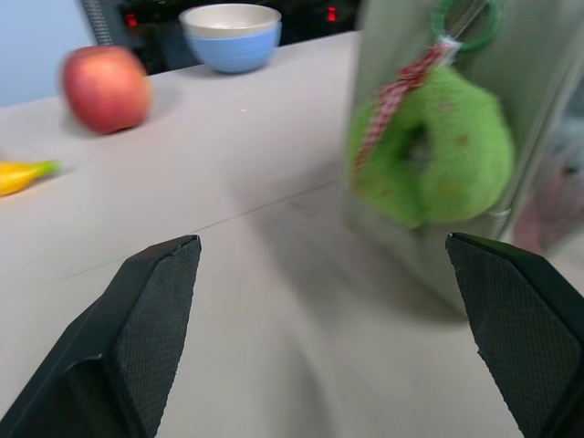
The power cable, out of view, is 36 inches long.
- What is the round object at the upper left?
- It looks like a red apple.
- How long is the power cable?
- The power cable is 36 inches long.
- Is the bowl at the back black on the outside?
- No, the outside of the bowl is light blue.
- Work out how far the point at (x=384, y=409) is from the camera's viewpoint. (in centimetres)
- roughly 15.3cm
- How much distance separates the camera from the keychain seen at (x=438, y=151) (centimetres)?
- roughly 12.5cm
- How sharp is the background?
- Blurry and out of focus.
